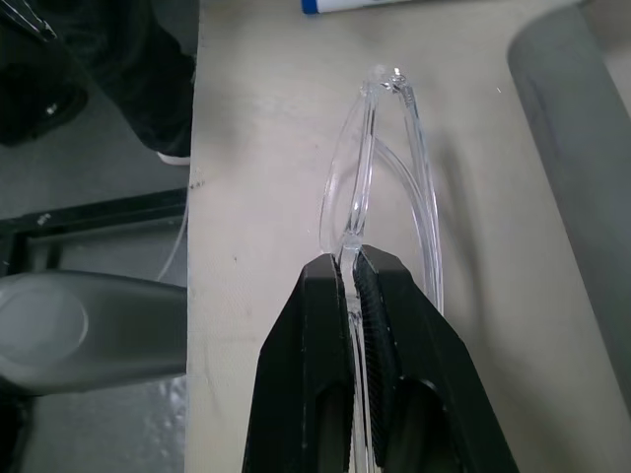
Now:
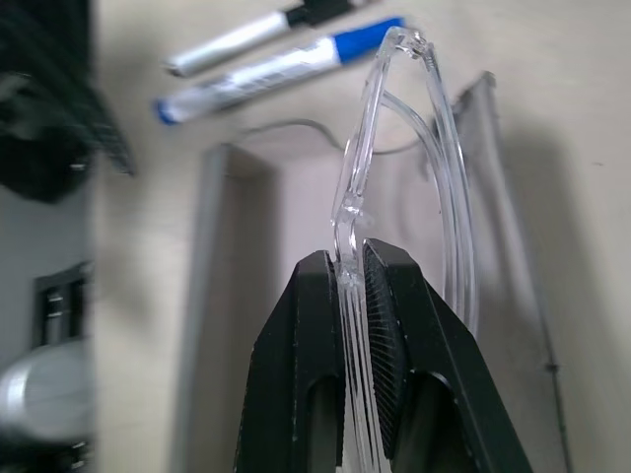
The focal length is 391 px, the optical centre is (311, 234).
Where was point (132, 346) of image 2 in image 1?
[210, 243]
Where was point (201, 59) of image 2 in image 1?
out of view
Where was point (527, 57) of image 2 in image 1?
out of view
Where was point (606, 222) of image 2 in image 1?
out of view
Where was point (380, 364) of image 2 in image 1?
on the gripper
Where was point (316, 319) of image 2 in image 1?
on the gripper
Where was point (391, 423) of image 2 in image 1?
on the gripper
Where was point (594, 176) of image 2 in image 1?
out of view
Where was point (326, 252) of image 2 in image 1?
on the gripper
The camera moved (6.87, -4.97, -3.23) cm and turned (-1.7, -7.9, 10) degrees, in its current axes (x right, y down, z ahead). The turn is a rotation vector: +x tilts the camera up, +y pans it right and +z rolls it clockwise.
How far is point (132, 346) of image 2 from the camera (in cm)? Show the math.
In image 1: (210, 243)
Lens distortion: small
With the camera's turn undone = (210, 243) rotated by (1.7, 7.9, -10) degrees = (268, 244)
Disparity in x = 268 - 132 = 136 px
Pixels from centre = 268 - 311 = -43 px
Depth = (focal length × move right - pixels from centre × move ahead) / disparity = (391 × 6.87 - (-43) × (-3.23)) / 136 = (2686.17 - 138.89) / 136 = 2547.28 / 136 = 18.7 cm
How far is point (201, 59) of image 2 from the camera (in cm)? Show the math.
In image 1: out of view, so can't triangulate
Depth by eye ≈ 21.5 cm
